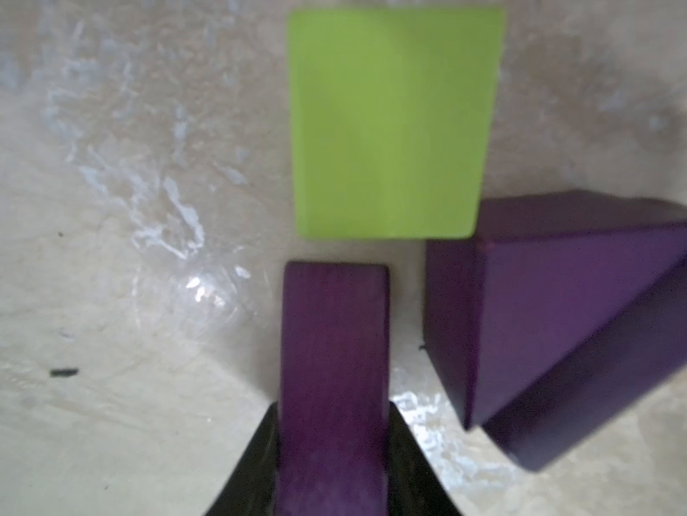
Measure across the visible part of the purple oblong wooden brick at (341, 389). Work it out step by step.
Real size: about 2.9 cm
Opposite edges: (280, 388), (387, 390)
Size in the image = sqrt((387 - 280)^2 + (390 - 388)^2) = 107 px
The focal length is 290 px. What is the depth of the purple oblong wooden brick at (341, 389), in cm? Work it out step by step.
Distance = focal length * real size / size in the image = 290 * 2.9 / 107 = 7.9 cm
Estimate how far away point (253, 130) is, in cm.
7.0
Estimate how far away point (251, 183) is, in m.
0.07
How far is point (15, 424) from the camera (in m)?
0.10
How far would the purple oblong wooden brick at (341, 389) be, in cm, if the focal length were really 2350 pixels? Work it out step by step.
Distance = focal length * real size / size in the image = 2350 * 2.9 / 107 = 63.7 cm
